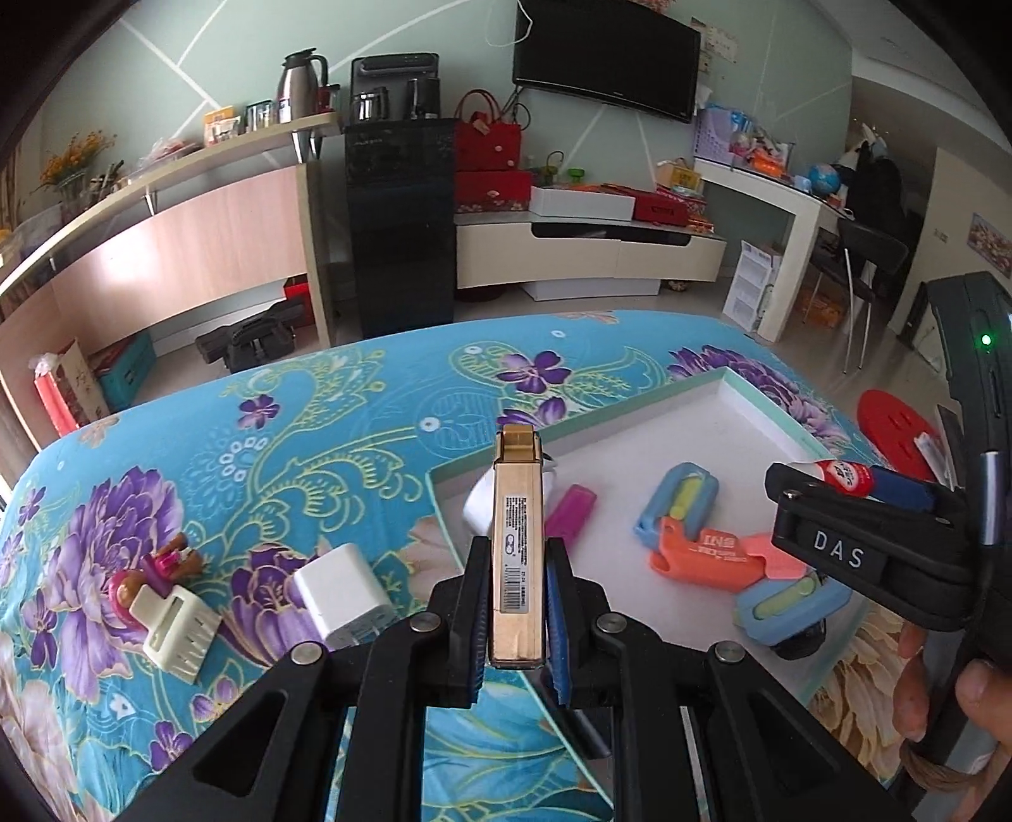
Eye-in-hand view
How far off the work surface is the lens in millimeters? 207 mm
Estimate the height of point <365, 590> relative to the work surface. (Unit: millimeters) 25 mm
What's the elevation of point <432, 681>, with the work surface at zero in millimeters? 130 mm
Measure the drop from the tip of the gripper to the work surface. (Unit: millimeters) 88 mm
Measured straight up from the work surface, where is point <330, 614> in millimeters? 25 mm
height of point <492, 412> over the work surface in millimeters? 0 mm
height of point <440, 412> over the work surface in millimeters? 0 mm
